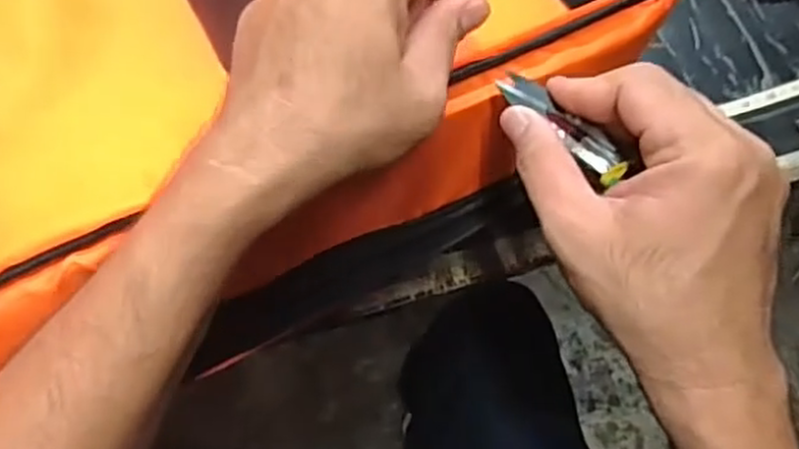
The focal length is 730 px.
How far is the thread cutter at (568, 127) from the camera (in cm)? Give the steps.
Edge pixels: (509, 75), (623, 180)
Real size across the view ≈ 7.0 cm
Size in pixels = √((623 − 509)² + (180 − 75)²) = 155 px
Depth = focal length × real size / size in pixels = 730 × 7.0 / 155 = 33.0 cm
